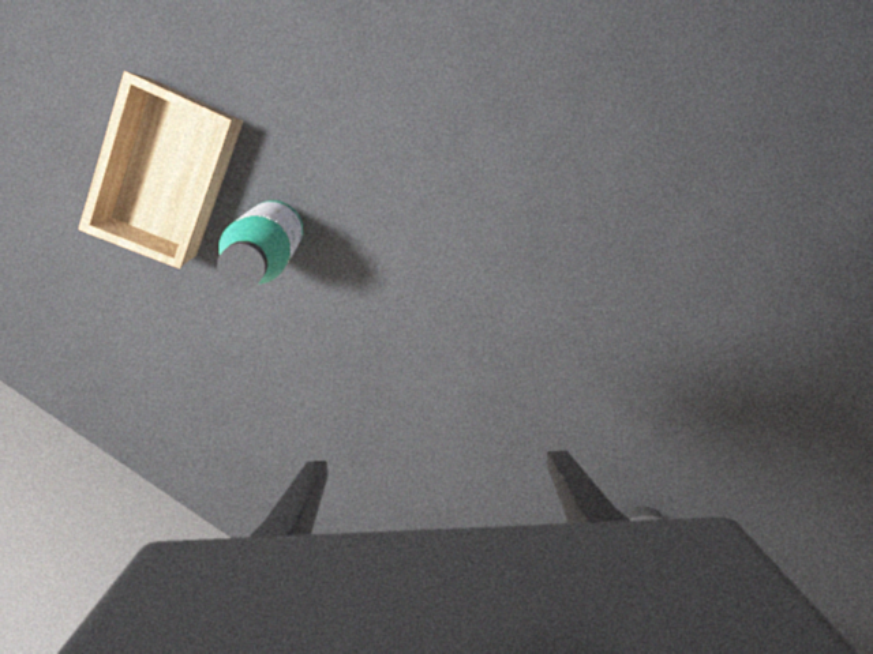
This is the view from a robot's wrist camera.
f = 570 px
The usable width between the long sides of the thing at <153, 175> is 6.7 centimeters.
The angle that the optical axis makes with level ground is 69 deg.
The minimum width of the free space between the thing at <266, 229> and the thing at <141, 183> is 3.1 centimeters.
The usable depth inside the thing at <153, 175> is 4.4 centimeters.
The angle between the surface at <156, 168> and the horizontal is 0 deg.
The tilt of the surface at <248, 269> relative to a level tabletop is 0 deg.
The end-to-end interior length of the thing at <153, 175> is 11.5 centimeters.
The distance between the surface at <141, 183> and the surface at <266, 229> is 16.4 centimeters.
